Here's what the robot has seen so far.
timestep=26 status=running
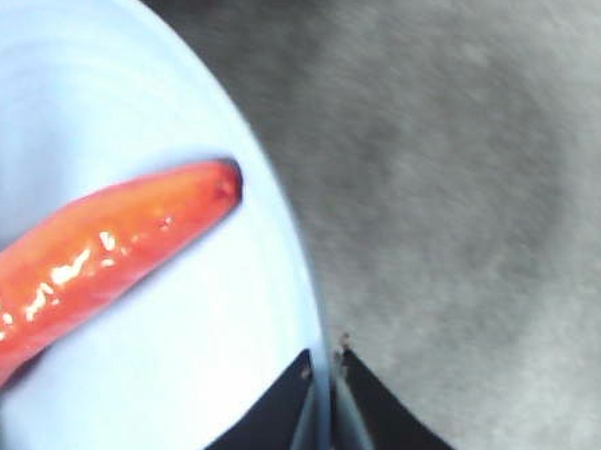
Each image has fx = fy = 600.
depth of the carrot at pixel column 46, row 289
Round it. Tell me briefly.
It's about 6 inches away.
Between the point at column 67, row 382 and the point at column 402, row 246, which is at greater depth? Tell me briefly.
The point at column 402, row 246 is farther.
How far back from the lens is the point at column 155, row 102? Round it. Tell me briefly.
Maybe 6 inches.
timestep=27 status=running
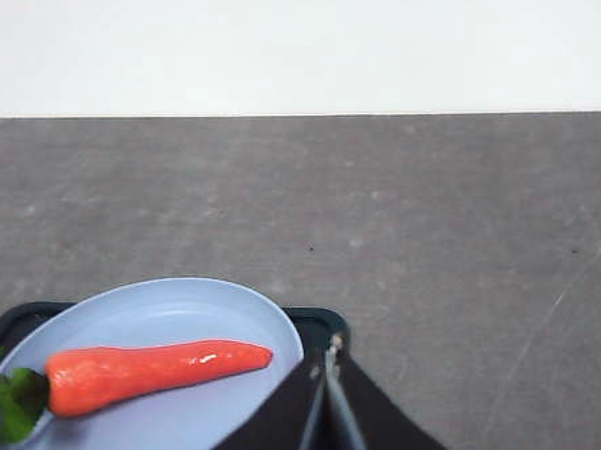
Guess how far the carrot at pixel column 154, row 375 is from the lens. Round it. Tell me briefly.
Around 15 inches.
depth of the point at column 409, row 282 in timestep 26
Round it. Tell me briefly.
Its depth is about 8 inches.
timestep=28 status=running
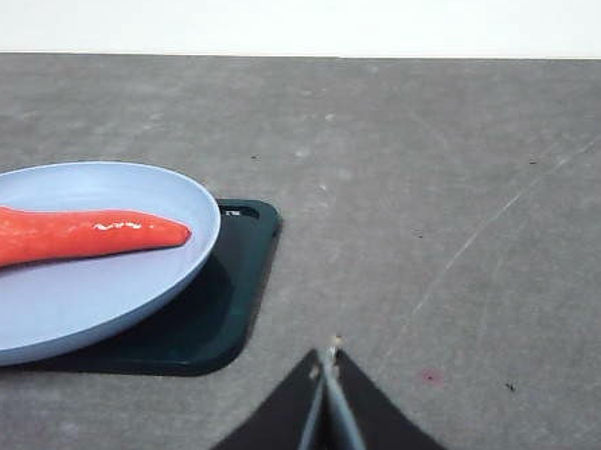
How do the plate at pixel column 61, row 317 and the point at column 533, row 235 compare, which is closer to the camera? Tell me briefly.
That would be the plate at pixel column 61, row 317.
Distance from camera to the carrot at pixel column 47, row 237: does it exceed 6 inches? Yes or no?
Yes
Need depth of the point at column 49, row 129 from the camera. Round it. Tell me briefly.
Approximately 22 inches.
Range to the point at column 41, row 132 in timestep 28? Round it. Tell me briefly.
I'd say 22 inches.
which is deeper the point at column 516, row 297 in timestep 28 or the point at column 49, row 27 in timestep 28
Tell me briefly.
The point at column 49, row 27 in timestep 28 is further.
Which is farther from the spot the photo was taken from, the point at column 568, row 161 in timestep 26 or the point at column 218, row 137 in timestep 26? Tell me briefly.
The point at column 568, row 161 in timestep 26, I'd say.
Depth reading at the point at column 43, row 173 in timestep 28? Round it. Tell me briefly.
Around 16 inches.
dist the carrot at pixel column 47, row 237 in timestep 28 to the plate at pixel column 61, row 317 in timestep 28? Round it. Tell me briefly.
It comes to 2 inches.
